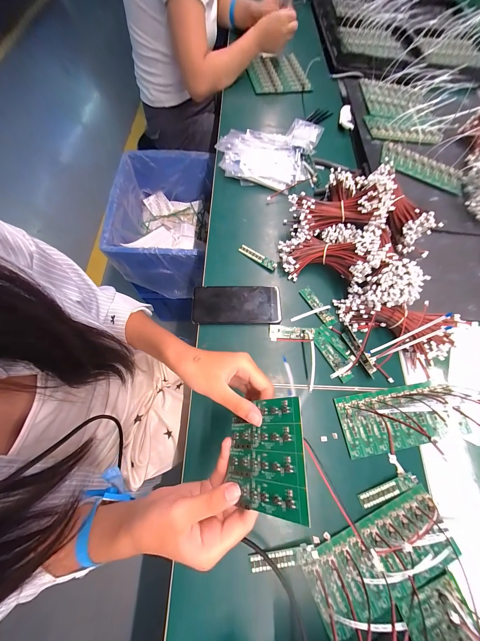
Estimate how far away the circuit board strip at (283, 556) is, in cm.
27.4
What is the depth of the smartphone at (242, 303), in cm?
38.4
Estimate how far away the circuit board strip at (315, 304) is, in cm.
39.7
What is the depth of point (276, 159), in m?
0.511
